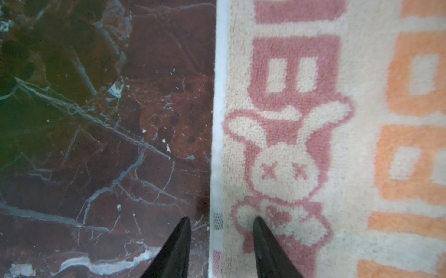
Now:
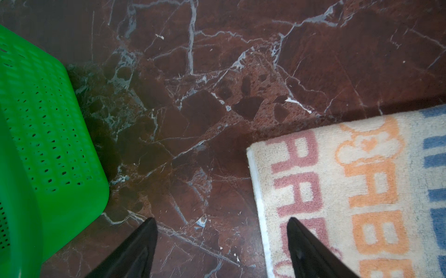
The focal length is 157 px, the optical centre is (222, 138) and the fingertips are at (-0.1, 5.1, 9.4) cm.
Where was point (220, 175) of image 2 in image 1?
[145, 6]
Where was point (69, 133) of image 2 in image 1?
out of view
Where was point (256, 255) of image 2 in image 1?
[195, 141]
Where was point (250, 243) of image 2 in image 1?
[188, 121]
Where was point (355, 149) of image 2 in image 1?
out of view
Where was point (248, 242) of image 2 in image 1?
[184, 120]
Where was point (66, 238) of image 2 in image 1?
out of view
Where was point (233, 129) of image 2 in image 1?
out of view
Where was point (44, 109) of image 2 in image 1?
out of view
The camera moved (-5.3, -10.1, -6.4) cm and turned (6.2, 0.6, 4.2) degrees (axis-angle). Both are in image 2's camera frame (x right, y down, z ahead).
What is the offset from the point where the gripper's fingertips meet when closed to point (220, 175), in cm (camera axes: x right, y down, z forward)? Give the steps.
Match in image 1: (145, 6)
Lens distortion: small
With the camera's turn undone = (145, 6) rotated by (-6.2, -0.6, -4.2) degrees = (141, 37)
Disparity in y = 37 - 175 = -138 px
Pixels from centre = 37 - 138 = -101 px
Depth = (focal length * move down - pixels from centre * move ahead) / disparity = (157 * (-10.1) - (-101) * (-6.4)) / (-138) = (-1585.7 - 646.4) / (-138) = -2232.1 / (-138) = 16.2 cm
Right of the camera ≈ -0.2 cm
Down from the camera ≈ 3.6 cm
From the fingertips = (right, down, depth) - fingertips = (-0.2, 3.6, 16.2) - (-0.1, 5.1, 9.4) = (-0.1, -1.5, 6.8) cm
Is that point where the fingertips would close? no
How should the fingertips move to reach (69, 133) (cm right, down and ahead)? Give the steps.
Match in image 1: out of view, so can't triangulate
Estimated depth ≈ 15.9 cm
Right of the camera = (x - centre x) * depth / focal length = (69 - 222) * 15.9 / 157 = -15.5 cm
Down from the camera = (y - centre y) * depth / focal length = (133 - 138) * 15.9 / 157 = -0.5 cm
From the fingertips = (right, down, depth) - fingertips = (-15.5, -0.5, 15.9) - (-0.1, 5.1, 9.4) = (-15.4, -5.6, 6.5) cm
Is that point where the fingertips would close? no
